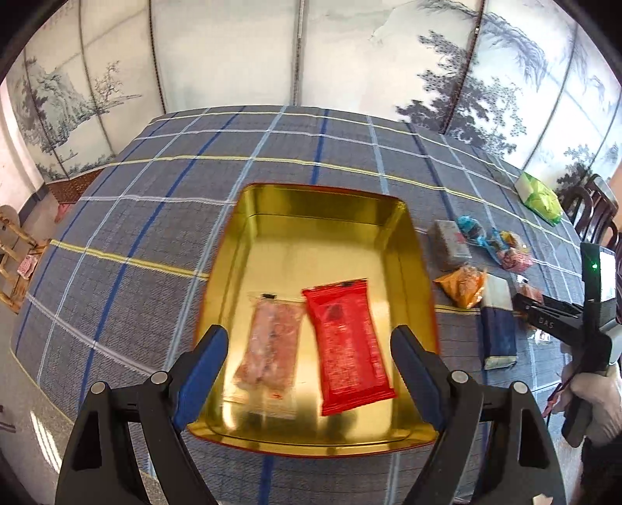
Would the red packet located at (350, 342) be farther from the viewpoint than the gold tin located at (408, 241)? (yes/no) No.
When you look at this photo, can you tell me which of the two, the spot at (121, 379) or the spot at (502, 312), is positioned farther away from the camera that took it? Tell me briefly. That would be the spot at (502, 312).
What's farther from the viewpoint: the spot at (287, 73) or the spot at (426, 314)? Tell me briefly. The farther one is the spot at (287, 73).
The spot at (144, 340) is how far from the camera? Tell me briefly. 18.3 centimeters, roughly.
